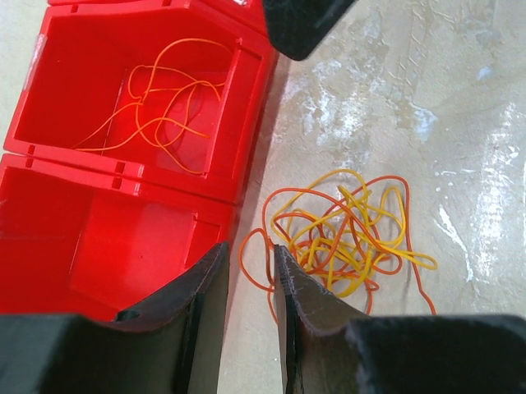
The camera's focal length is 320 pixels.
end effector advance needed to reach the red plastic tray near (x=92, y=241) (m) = 0.09
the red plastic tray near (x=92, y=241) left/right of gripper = left
